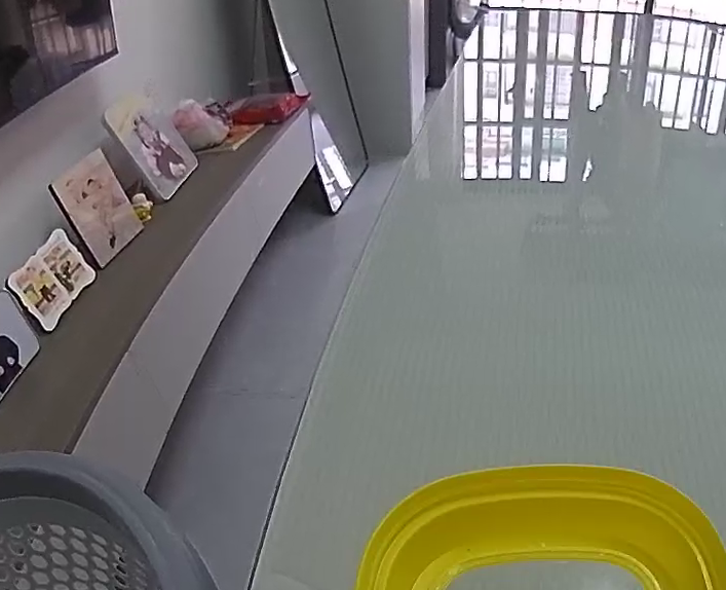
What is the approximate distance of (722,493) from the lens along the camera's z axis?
0.520 ft

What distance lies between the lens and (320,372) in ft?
0.754

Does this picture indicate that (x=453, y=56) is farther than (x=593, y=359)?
Yes

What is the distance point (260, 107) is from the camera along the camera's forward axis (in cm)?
161.4

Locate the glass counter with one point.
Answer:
[649,336]

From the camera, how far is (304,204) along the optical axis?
2047mm

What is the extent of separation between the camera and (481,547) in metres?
0.118

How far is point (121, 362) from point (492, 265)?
29.66 inches

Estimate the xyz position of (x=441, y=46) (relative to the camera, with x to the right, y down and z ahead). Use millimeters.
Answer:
(307, -1236, 2953)

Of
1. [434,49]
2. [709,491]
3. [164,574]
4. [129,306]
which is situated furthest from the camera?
[434,49]

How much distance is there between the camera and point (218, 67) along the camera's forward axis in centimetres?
181.9

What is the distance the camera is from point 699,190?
1.075 feet

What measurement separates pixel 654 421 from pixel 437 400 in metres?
0.073

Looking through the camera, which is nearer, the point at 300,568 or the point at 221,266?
the point at 300,568

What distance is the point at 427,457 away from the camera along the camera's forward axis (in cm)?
18.9

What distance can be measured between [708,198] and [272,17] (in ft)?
5.281

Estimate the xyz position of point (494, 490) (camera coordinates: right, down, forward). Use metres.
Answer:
(0.026, 0.039, 0.118)

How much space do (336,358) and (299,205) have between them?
185.7 centimetres
